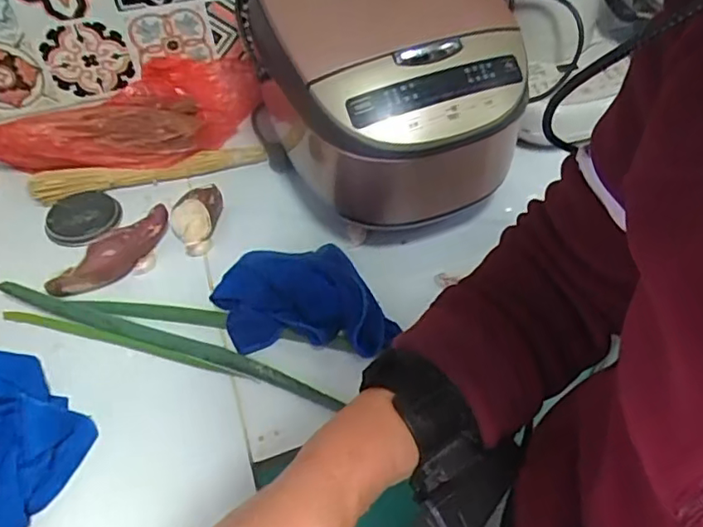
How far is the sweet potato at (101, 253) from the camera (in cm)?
62.8
